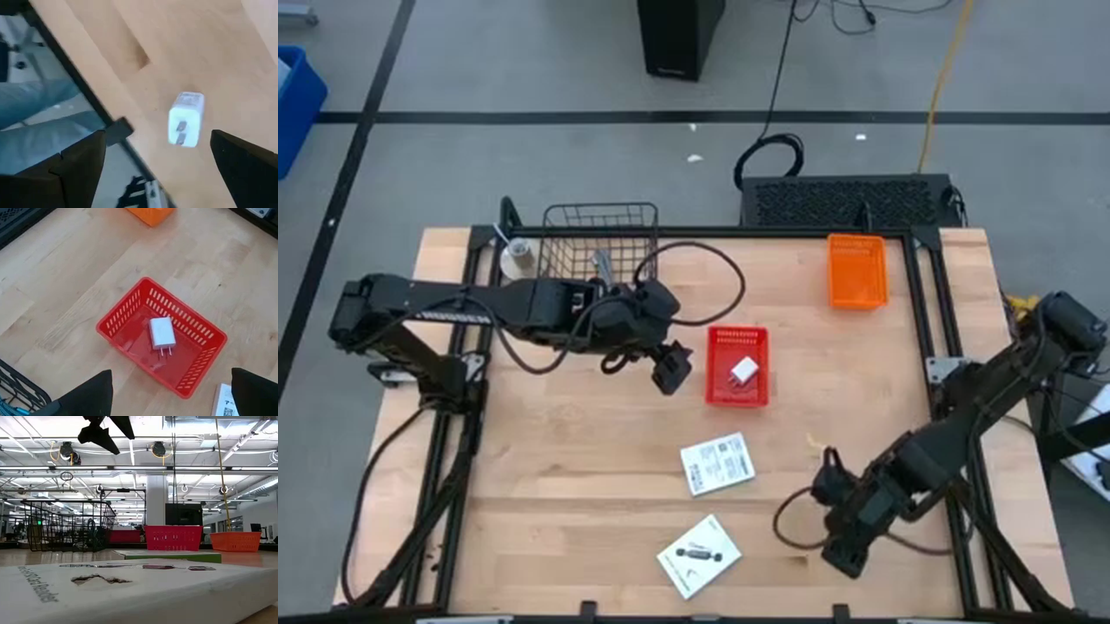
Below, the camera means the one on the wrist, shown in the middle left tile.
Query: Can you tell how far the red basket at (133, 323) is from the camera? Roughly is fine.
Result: about 37cm
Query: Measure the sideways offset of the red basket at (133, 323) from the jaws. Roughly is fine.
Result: left by 4cm
